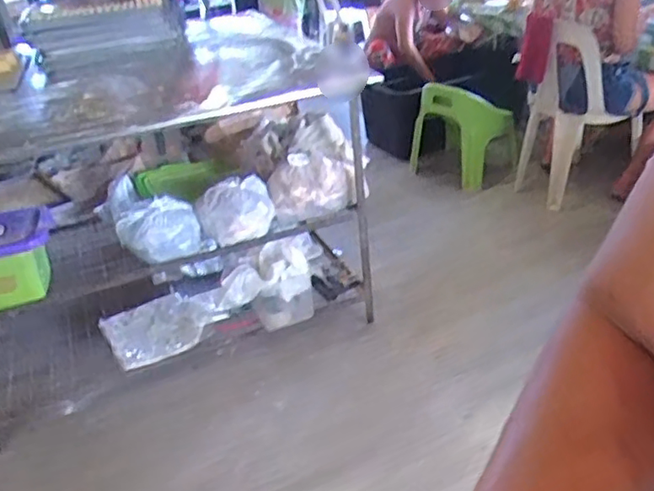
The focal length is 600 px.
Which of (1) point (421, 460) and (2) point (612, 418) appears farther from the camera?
(1) point (421, 460)

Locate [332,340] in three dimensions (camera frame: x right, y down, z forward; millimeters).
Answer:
(19, 321, 2019)

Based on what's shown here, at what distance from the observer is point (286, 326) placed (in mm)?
1967

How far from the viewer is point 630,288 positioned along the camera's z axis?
31.9cm

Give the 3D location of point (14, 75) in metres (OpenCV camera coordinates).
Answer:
(-1.108, -0.603, 2.145)

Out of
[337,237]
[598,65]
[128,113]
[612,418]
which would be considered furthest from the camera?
[598,65]

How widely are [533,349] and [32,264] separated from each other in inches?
61.62

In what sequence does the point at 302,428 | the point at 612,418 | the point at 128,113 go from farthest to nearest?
the point at 302,428
the point at 128,113
the point at 612,418

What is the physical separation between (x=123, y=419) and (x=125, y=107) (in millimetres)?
887

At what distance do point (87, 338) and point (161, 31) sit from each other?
1.249 m

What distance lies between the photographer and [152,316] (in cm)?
211.9

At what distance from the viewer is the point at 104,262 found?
6.002 ft

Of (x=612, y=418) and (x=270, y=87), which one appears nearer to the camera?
(x=612, y=418)

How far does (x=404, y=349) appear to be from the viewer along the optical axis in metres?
2.014

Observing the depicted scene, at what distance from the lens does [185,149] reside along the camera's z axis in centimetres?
262.9

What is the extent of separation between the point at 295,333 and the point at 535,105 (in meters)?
1.619

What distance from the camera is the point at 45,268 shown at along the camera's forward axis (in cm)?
167.0

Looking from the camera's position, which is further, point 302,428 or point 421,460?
point 302,428

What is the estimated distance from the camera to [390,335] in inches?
83.23

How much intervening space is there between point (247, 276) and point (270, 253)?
0.400ft

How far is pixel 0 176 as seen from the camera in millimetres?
2199

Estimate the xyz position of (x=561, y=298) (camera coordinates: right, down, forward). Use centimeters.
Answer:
(88.4, 19.9, 222.9)

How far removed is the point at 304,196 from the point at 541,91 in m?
1.433
